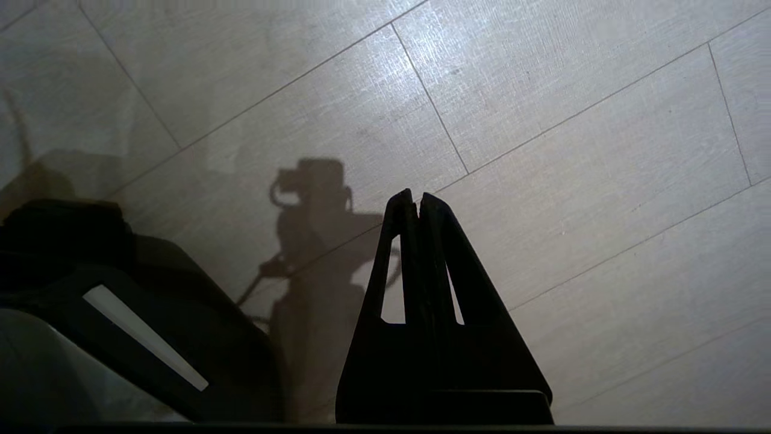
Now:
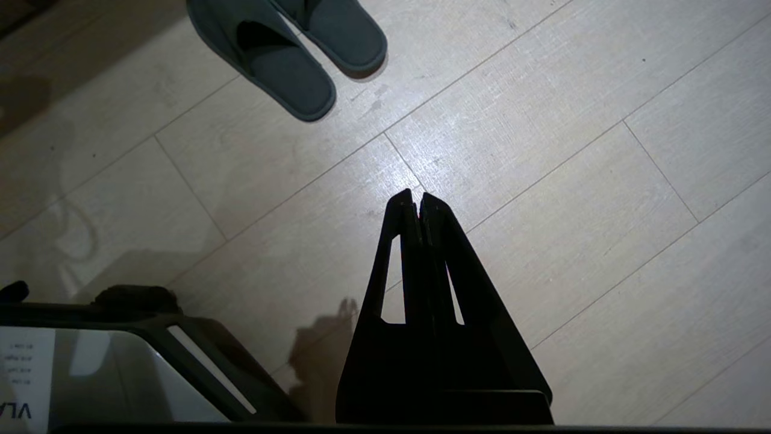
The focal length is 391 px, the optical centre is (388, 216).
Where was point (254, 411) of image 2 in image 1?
[204, 385]
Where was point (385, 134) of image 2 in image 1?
[393, 25]
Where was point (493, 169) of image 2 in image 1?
[526, 92]
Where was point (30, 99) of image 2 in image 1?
out of view
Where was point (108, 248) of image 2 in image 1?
[25, 143]
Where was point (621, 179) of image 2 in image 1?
[678, 123]
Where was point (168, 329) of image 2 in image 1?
[86, 296]
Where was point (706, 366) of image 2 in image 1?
[699, 334]
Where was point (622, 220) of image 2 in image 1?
[664, 174]
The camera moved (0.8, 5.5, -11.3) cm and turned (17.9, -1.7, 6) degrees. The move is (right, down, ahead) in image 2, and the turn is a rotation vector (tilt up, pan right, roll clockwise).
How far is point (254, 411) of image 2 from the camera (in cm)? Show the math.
Same point in image 1: (204, 385)
Lens distortion: small
Without the rotation = (204, 385) rotated by (-17.9, 1.7, -6) degrees = (208, 579)
Disparity in y = 579 - 411 = 168 px
Pixels from centre = 579 - 216 = 363 px
Depth = (focal length * move down - pixels from centre * move ahead) / disparity = (391 * 5.5 - 363 * (-11.3)) / 168 = (2150.5 - (-4101.9)) / 168 = 6252.4 / 168 = 37.2 cm
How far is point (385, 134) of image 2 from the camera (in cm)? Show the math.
Same point in image 1: (393, 25)
Lens distortion: small
Without the rotation = (393, 25) rotated by (-17.9, 1.7, -6) degrees = (392, 160)
Disparity in y = 160 - 134 = 26 px
Pixels from centre = 160 - 216 = -56 px
Depth = (focal length * move down - pixels from centre * move ahead) / disparity = (391 * 5.5 - (-56) * (-11.3)) / 26 = (2150.5 - 632.8) / 26 = 1517.7 / 26 = 58.4 cm
